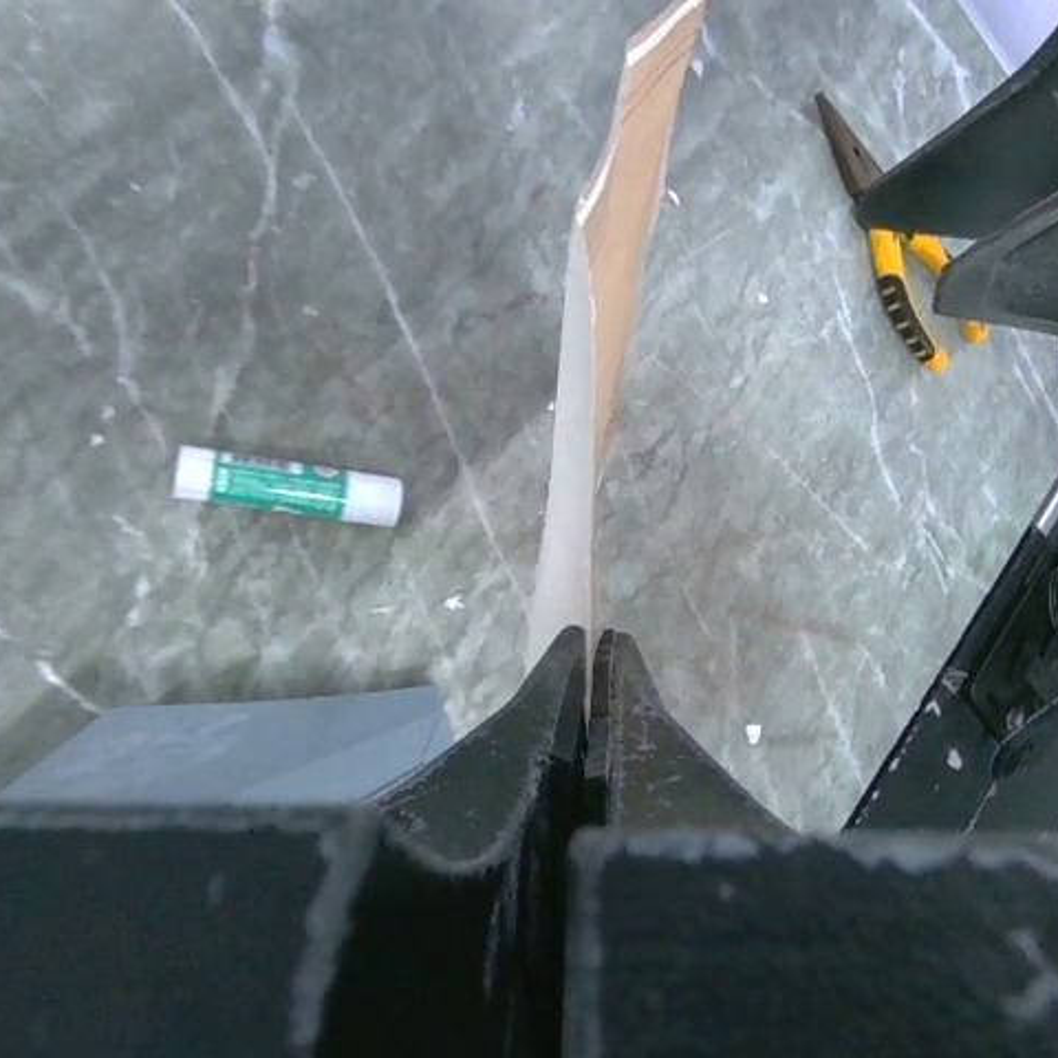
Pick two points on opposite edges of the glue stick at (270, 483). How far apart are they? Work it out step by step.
Physical size ≈ 8.1 cm
Edges: (174, 471), (402, 501)
Size in pixels = √((402 − 174)² + (501 − 471)²) = 230 px
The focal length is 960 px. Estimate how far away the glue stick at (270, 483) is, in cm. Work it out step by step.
Depth = focal length × physical size ÷ size in pixels = 960 × 8.1 ÷ 230 = 33.8 cm
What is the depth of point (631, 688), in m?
0.113
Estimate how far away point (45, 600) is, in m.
0.330
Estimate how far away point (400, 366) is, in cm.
39.8
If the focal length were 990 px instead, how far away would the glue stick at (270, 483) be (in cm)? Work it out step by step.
Depth = focal length × physical size ÷ size in pixels = 990 × 8.1 ÷ 230 = 34.9 cm
